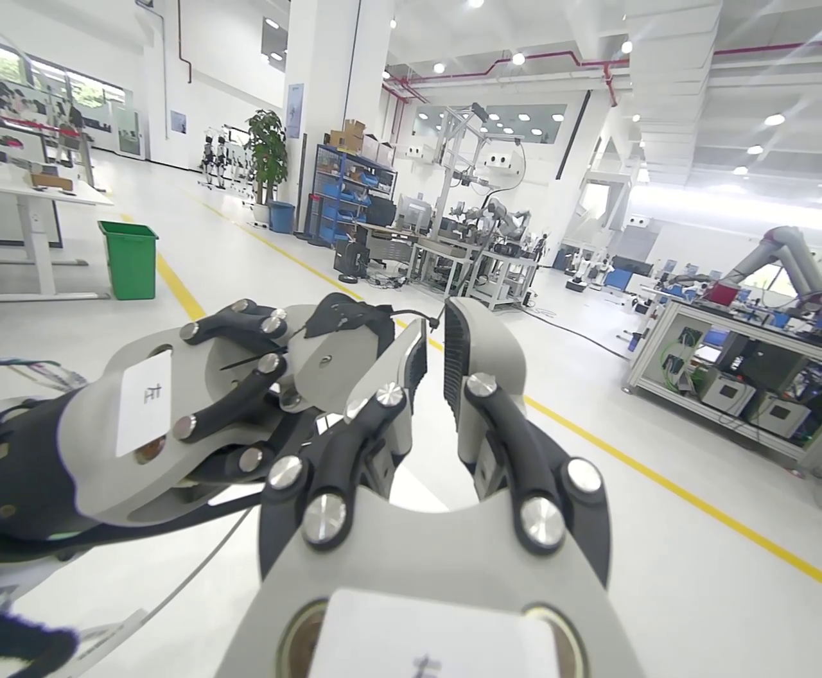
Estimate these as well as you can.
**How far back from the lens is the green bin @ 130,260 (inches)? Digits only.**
72.2

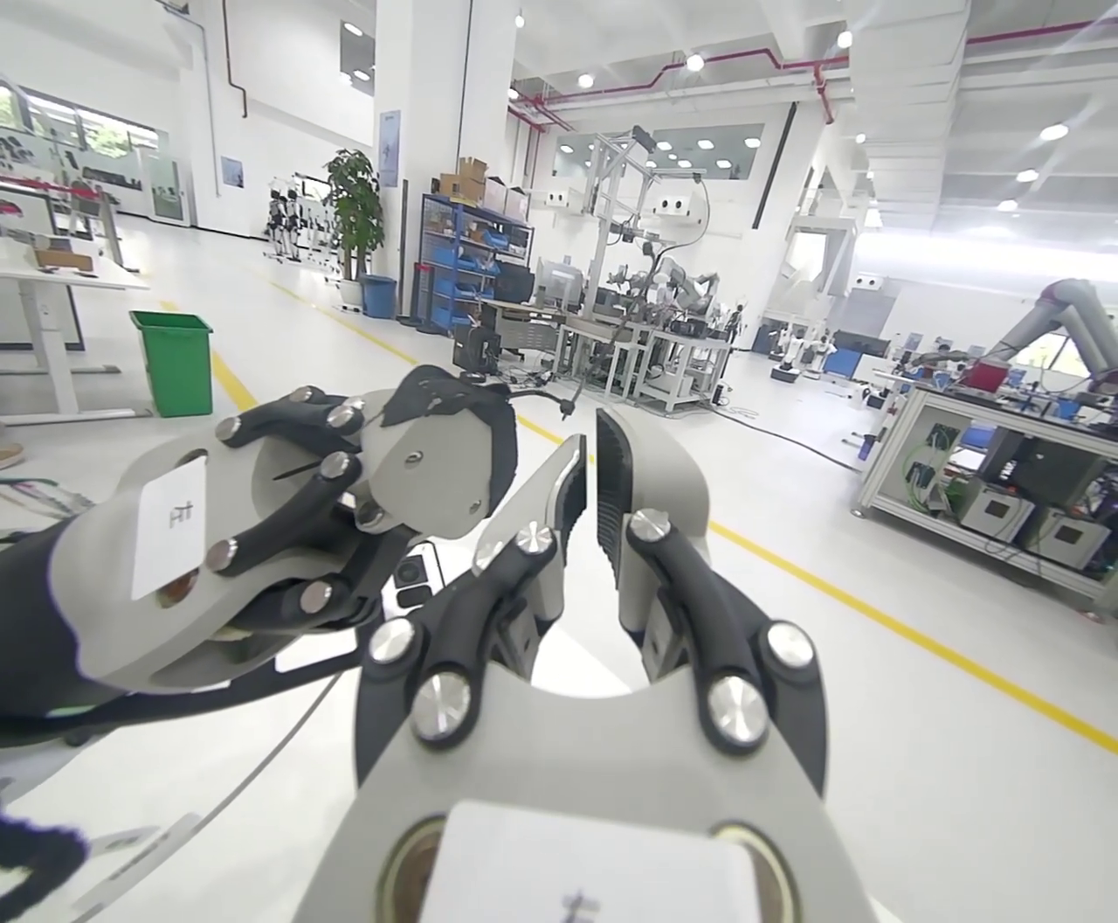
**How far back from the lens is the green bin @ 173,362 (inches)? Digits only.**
72.0

